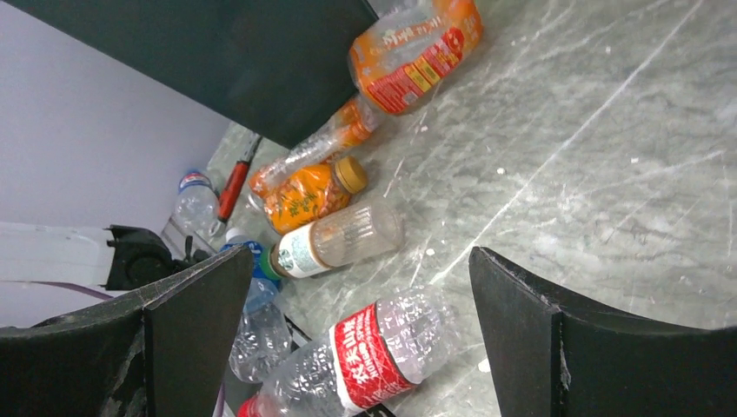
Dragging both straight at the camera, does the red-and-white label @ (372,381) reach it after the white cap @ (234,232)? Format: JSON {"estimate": "no"}
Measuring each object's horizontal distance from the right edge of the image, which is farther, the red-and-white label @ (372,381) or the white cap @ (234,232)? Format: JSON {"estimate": "the white cap"}
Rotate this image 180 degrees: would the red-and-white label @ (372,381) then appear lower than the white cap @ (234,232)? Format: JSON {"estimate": "no"}
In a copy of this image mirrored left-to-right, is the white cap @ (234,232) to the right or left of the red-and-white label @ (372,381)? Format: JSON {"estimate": "right"}
